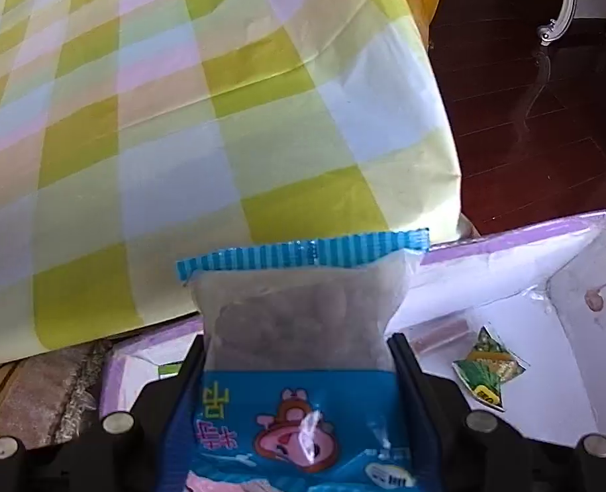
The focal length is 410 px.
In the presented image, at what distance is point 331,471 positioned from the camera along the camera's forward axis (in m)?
0.08

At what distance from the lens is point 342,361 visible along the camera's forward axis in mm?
99

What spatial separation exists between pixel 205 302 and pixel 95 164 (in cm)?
13.3

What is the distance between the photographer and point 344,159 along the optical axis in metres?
0.19

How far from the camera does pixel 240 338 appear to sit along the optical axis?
107 millimetres

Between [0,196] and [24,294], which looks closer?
[24,294]

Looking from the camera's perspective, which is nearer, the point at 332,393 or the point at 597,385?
the point at 332,393

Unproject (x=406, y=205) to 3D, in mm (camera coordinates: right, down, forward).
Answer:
(45, -18, 174)

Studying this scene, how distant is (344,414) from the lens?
8.9cm

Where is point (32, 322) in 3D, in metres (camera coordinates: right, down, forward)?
(-0.129, 0.036, 0.161)

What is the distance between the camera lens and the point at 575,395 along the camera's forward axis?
246 millimetres

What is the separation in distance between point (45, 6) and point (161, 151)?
0.30 m

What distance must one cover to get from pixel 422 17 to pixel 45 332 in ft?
3.40

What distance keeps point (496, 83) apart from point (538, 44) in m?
0.36

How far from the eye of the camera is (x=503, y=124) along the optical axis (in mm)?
963

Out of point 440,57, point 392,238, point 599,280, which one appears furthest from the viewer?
point 440,57

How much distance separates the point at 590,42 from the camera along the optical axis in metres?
1.16

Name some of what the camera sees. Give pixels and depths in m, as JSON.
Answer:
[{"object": "blue snack packet", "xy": [304, 391], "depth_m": 0.093}]
